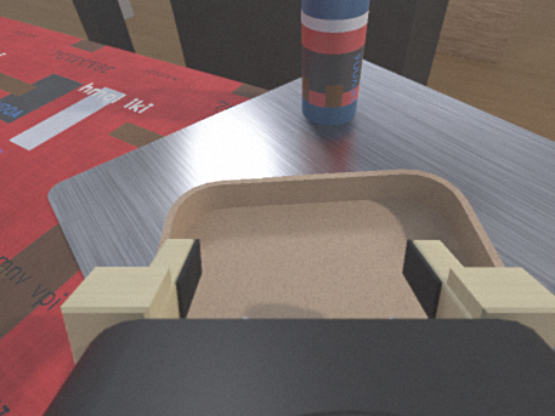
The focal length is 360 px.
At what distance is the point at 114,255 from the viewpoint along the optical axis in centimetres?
19.4

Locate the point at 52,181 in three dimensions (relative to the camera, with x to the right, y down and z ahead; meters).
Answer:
(-0.148, -0.018, 0.239)

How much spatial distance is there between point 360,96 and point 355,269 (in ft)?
0.555

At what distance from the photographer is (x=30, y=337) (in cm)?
16.6

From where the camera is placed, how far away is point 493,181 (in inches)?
8.50

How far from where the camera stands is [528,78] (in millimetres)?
1874

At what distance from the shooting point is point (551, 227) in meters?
0.190

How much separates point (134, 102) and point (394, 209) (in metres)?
0.231

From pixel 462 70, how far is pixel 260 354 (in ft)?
7.543

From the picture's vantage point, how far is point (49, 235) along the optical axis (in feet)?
0.678

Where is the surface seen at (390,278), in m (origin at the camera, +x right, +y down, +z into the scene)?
(0.054, 0.033, 0.172)

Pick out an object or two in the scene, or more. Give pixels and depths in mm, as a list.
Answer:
- bottle (334,13): 207 mm

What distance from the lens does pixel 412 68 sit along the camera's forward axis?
1084 millimetres

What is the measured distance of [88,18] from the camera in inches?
57.86
